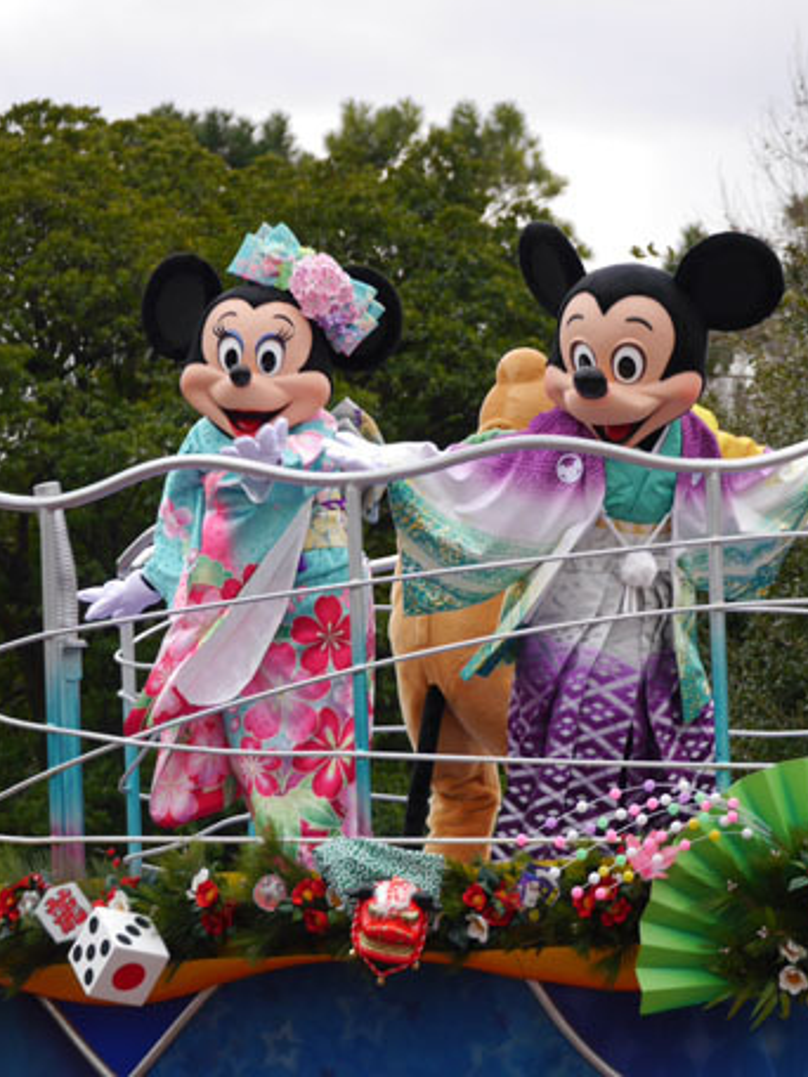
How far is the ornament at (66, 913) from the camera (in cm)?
2050.0
